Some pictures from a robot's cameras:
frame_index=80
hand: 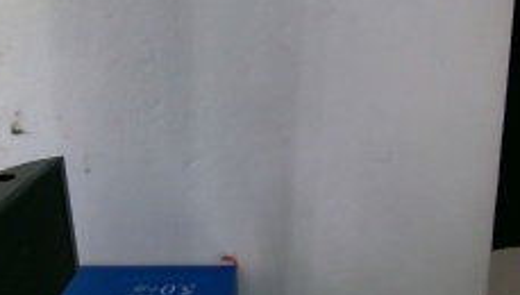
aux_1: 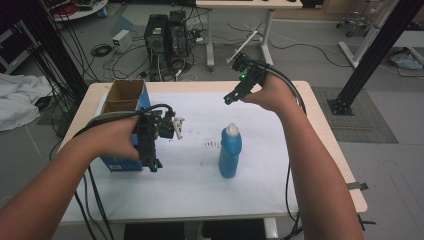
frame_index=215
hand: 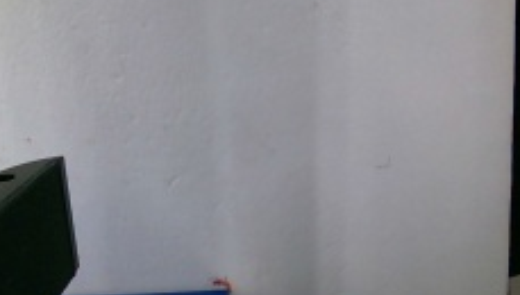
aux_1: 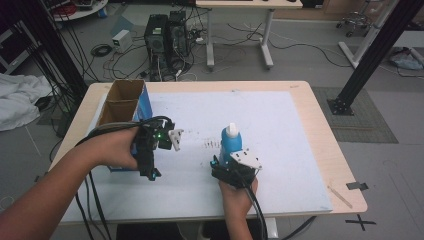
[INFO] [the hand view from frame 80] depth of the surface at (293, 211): 27.2 cm
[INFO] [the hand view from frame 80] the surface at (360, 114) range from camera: 25.8 cm
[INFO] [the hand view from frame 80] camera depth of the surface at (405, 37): 24.9 cm
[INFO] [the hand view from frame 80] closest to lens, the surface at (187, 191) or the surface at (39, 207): the surface at (39, 207)
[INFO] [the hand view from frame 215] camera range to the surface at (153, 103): 23.5 cm
